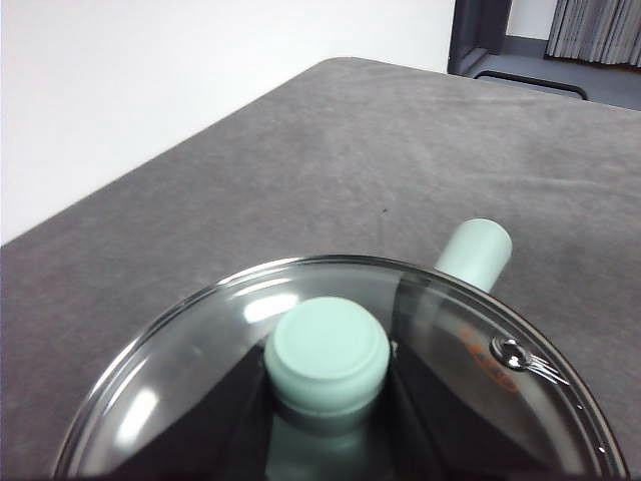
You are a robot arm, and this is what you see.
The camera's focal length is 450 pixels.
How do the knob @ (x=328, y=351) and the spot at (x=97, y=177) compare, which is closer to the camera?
The knob @ (x=328, y=351).

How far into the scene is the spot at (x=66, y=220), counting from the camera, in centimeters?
Roughly 45.8 cm from the viewpoint.

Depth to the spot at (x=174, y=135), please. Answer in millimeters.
I'd estimate 561 mm.

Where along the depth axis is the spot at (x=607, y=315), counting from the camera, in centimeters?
Maybe 35.5 cm.

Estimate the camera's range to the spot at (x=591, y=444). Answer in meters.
I'd say 0.137 m.

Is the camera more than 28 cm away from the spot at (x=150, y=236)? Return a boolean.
true

